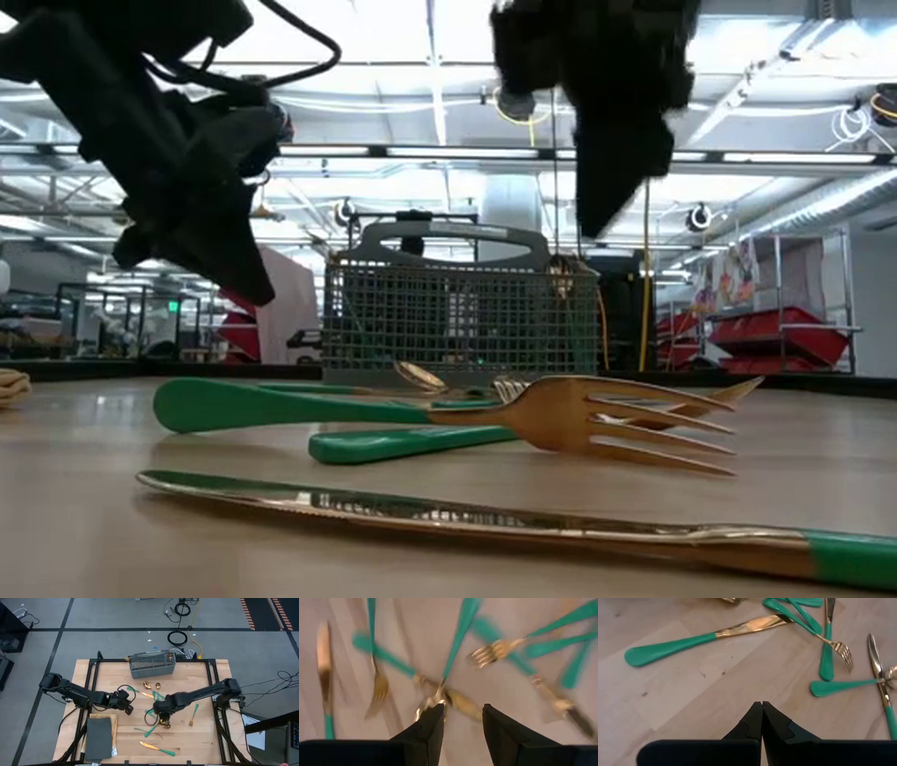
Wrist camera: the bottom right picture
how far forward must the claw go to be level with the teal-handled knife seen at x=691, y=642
3.2in.
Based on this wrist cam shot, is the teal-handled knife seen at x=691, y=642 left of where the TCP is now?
Yes.
